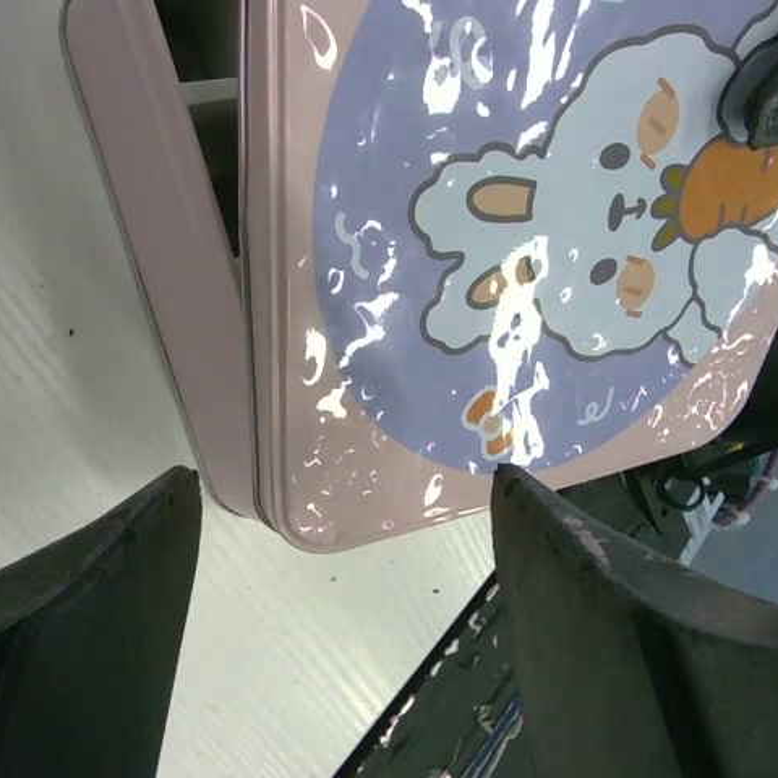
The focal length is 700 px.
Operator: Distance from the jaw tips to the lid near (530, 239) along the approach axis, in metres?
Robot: 0.061 metres.
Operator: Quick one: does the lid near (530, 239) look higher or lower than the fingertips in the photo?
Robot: Higher.
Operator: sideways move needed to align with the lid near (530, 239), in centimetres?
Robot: 4.7 centimetres right.
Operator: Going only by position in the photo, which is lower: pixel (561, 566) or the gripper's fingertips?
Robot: Pixel (561, 566).
